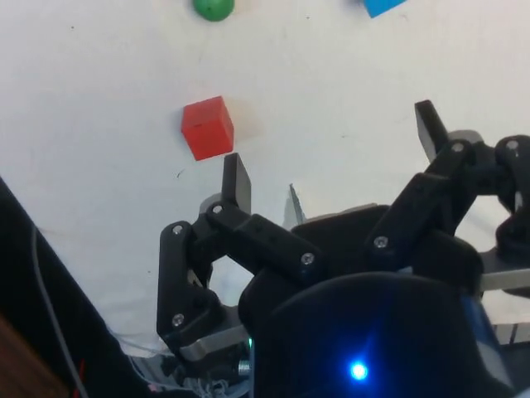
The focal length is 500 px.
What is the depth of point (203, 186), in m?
0.706
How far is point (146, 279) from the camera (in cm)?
83.6
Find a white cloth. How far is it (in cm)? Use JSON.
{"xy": [348, 75], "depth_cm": 59.8}
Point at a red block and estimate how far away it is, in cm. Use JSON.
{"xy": [208, 127], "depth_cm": 57.9}
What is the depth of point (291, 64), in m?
0.585
